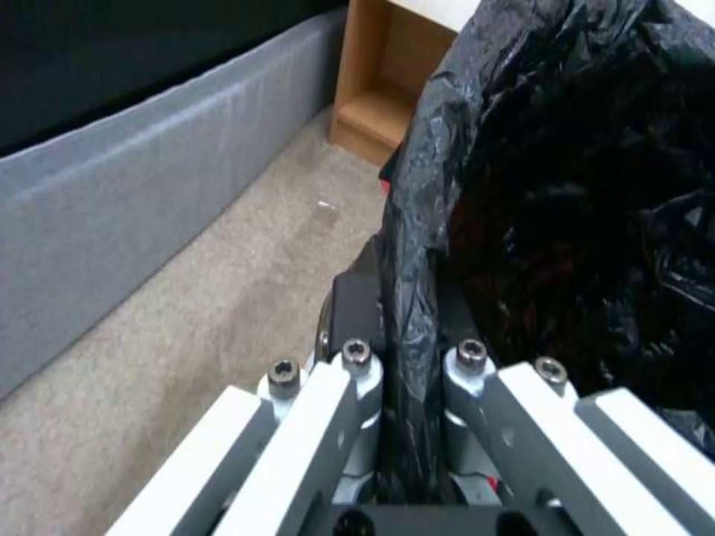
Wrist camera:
Measured point to point, the point at (111, 150) and the bin at (566, 187) are 44.7 centimetres apart.
The bin at (566, 187) is at a depth of 18.8 centimetres.
The camera sees the point at (524, 327) at a depth of 21.5 centimetres.
The segment joining the point at (524, 327) and the point at (620, 301) has a length of 5.1 centimetres.
The camera sees the point at (111, 150) at a depth of 40.7 centimetres.
The straight-line distance between the point at (392, 425) and the point at (97, 91) is 45.3 centimetres.
From the viewpoint of this photo, the point at (355, 422) is 8.9 centimetres away.
The image puts the point at (97, 91) at a depth of 39.5 centimetres.
